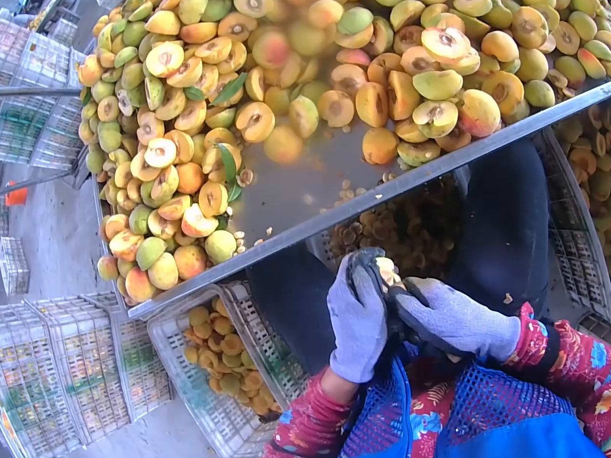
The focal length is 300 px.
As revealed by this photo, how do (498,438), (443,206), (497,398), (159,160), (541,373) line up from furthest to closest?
(443,206) → (159,160) → (541,373) → (497,398) → (498,438)

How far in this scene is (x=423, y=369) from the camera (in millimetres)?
329

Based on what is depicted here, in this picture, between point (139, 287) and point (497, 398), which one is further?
point (139, 287)

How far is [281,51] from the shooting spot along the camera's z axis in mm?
431

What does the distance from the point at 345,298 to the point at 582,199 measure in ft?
1.769

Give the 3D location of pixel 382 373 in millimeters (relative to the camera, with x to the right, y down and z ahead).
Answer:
(86, 168, 308)

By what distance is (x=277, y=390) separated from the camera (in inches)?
25.70

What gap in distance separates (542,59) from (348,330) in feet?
1.654

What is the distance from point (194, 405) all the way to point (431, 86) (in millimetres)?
982

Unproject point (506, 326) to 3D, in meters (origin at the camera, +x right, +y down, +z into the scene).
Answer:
(0.197, 0.097, 0.233)

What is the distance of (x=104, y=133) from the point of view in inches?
20.52

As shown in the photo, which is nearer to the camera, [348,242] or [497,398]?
[497,398]

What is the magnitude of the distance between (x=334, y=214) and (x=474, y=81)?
11.62 inches

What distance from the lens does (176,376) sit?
770 mm

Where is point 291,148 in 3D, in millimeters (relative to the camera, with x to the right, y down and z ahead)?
(-23, -128, 463)

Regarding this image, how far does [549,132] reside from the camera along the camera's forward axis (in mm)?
428

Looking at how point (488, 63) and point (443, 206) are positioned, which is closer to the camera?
point (488, 63)

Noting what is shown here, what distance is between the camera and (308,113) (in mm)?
424

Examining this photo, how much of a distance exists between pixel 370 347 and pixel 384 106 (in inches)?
13.30

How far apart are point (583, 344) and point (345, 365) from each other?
27.7 cm

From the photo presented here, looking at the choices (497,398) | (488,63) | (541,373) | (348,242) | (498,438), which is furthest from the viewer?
(348,242)

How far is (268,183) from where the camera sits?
0.509 meters

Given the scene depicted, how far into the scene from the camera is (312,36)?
40.6 centimetres
